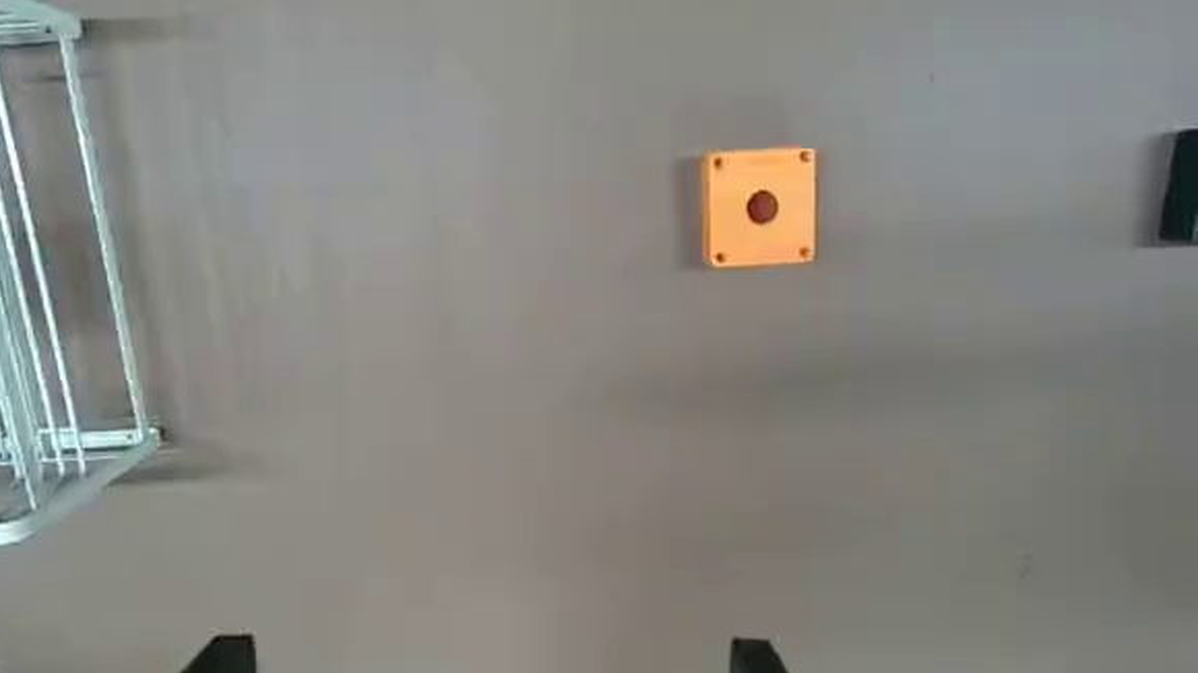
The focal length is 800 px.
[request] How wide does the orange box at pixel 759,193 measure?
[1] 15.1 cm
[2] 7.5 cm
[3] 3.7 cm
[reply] 2
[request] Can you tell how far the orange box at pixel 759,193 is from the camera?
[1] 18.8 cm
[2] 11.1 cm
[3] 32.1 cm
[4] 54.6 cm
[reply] 4
